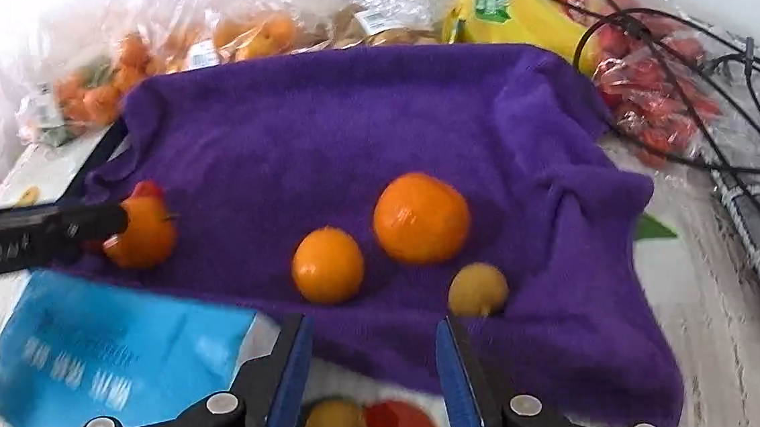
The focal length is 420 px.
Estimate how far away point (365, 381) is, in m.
0.17
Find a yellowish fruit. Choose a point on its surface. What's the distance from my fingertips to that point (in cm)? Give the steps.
Where the fingertips would meet: at (374, 334), depth ~ 12.9 cm
Yellowish fruit: at (478, 287), depth ~ 16.6 cm
Ahead = object depth - fingertip depth = 16.6 - 12.9 = 3.7 cm
Right of the fingertips ~ 4.3 cm
Down from the fingertips ~ -0.9 cm
Total distance = sqrt(ahead**2 + right**2 + down**2) = sqrt(3.7**2 + 4.3**2 + (-0.9)**2) = 5.7 cm
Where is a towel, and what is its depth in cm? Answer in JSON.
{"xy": [269, 151], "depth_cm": 27.7}
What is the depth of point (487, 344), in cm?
13.8
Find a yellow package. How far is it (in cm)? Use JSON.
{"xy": [497, 9], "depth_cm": 27.0}
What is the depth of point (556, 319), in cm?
13.7
